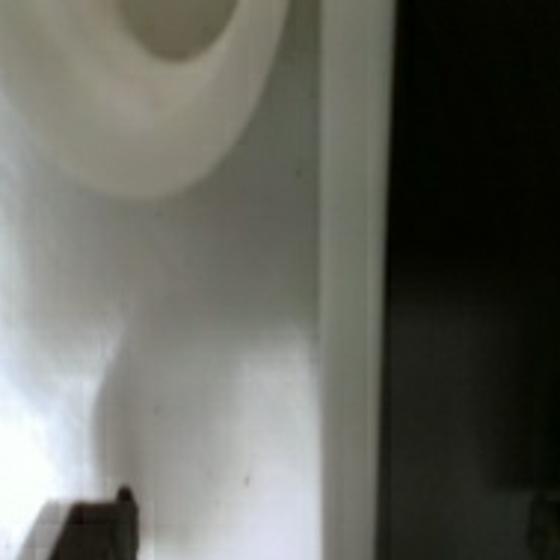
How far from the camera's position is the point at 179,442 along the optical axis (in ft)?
0.34

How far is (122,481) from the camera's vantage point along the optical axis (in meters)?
0.11

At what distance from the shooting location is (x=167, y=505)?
4.27 inches

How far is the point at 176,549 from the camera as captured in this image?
11.1 centimetres

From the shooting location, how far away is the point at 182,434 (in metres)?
0.10

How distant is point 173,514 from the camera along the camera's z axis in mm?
109
